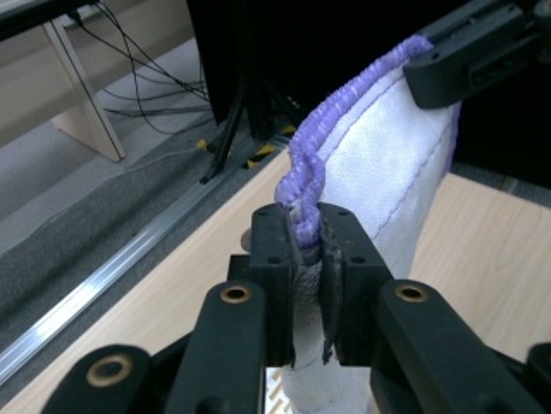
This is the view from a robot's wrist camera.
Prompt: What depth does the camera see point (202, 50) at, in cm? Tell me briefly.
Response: Looks like 136 cm.

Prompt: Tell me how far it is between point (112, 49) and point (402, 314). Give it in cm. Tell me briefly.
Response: Close to 166 cm.

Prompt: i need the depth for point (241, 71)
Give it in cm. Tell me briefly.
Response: 139 cm from the camera.

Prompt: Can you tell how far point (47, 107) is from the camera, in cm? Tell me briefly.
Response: About 136 cm.

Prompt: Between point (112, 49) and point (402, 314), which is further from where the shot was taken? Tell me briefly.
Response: Probably point (112, 49).

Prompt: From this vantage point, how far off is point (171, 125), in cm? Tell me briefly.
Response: The camera is 182 cm from point (171, 125).

